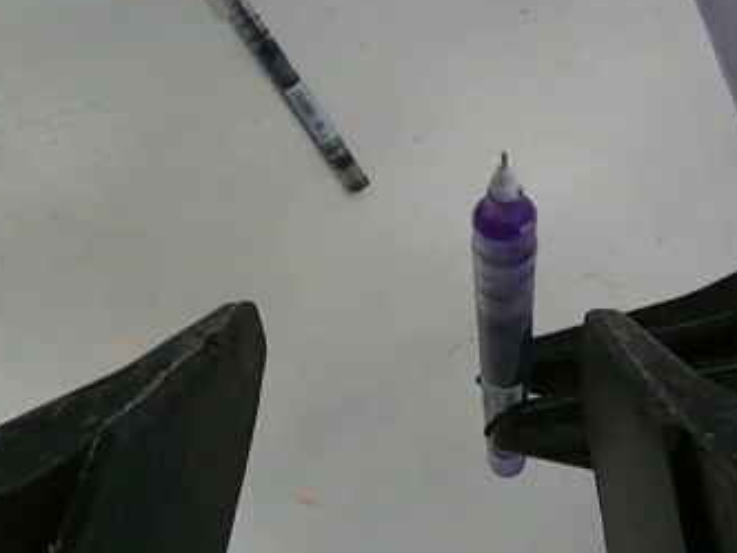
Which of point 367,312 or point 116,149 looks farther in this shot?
point 367,312

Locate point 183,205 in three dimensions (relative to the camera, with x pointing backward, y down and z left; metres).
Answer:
(-0.367, -0.030, 0.076)

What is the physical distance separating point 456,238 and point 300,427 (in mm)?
131

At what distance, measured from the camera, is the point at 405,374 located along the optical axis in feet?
1.393

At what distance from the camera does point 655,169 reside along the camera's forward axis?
566mm

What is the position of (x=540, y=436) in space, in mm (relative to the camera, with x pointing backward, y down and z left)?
(-171, 31, -34)

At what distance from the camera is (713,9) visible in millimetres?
669

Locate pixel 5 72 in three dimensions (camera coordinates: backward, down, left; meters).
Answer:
(-0.331, -0.076, 0.134)

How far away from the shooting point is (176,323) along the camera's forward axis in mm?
360

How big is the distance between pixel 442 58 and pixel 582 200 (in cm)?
12.7

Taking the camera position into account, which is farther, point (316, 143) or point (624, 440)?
point (316, 143)

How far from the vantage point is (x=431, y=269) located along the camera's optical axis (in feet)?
1.451

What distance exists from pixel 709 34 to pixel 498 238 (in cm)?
64.1

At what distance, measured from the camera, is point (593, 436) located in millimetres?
132

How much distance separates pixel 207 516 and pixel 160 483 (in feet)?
0.068

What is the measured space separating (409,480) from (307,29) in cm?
21.9

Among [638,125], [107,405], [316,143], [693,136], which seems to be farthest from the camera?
[693,136]

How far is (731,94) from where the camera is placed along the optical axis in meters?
0.685

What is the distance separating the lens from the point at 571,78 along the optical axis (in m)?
0.526

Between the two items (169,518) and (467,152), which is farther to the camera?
(467,152)

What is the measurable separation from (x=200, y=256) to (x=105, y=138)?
6.0 centimetres

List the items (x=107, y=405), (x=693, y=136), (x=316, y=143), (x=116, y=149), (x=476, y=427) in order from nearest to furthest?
1. (x=107, y=405)
2. (x=116, y=149)
3. (x=316, y=143)
4. (x=476, y=427)
5. (x=693, y=136)

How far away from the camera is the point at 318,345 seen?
0.398 m
